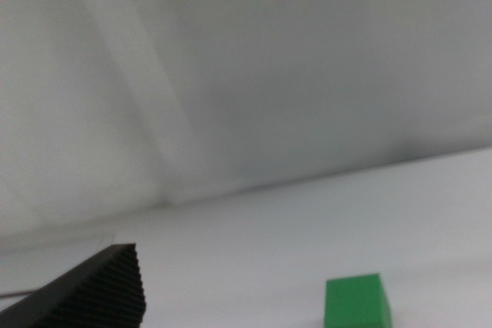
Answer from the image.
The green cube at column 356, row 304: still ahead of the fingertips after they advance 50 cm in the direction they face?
no
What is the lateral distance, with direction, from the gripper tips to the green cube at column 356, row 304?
3.1 cm right, approximately.
